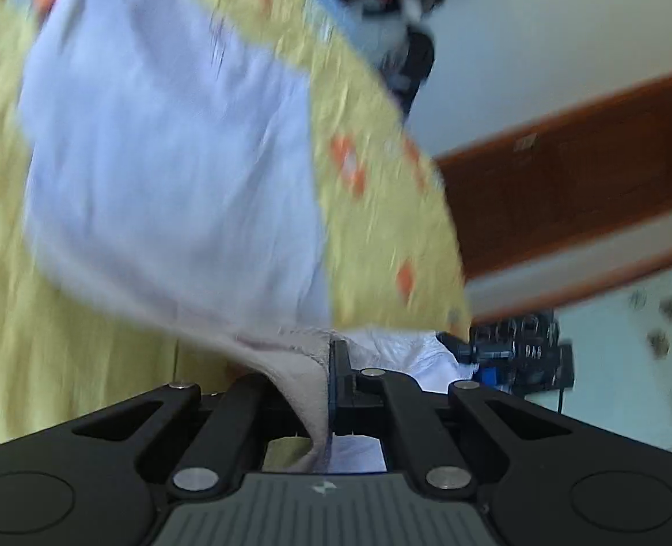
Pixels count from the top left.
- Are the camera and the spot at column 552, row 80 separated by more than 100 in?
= No.
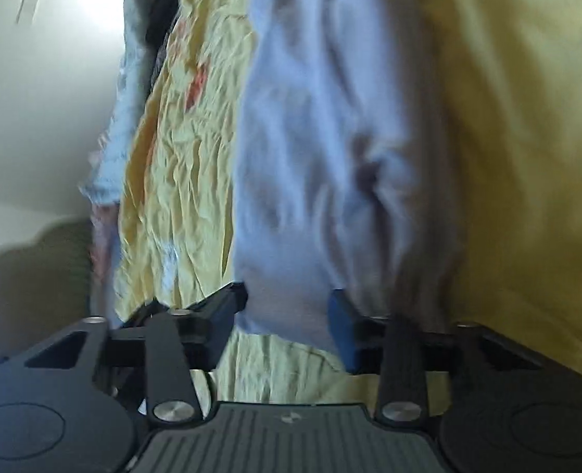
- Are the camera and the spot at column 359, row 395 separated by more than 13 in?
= No.
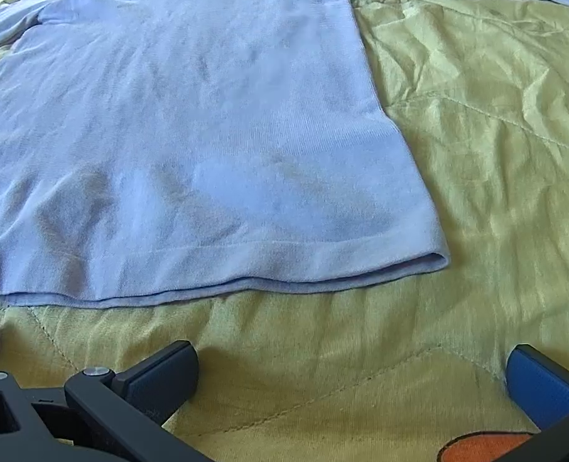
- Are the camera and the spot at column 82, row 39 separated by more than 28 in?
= No.
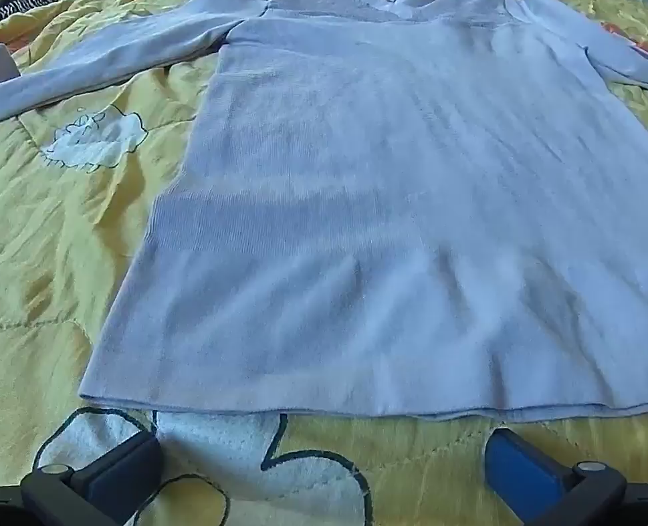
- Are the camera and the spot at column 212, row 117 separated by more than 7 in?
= Yes.
